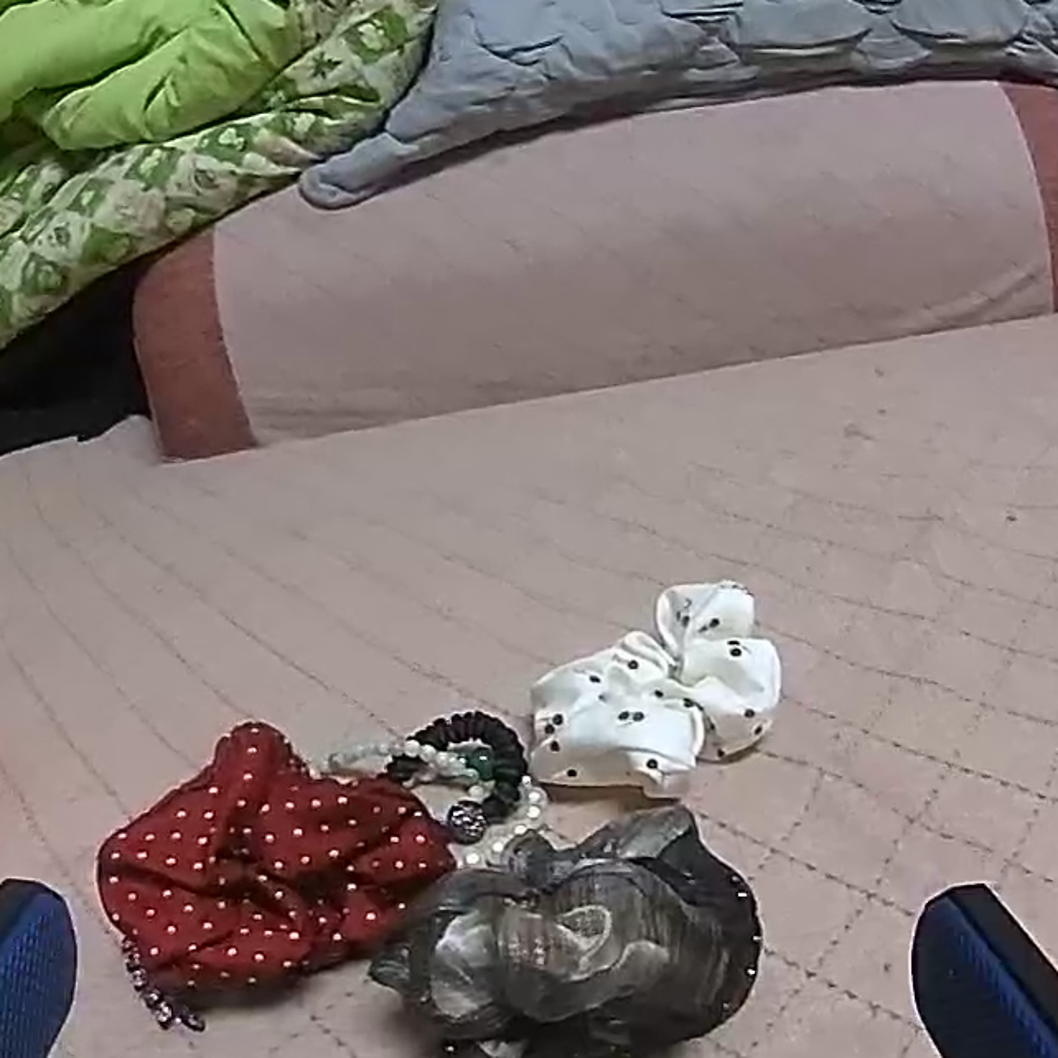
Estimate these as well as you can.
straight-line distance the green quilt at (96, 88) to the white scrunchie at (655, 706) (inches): 28
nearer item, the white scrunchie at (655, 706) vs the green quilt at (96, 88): white scrunchie
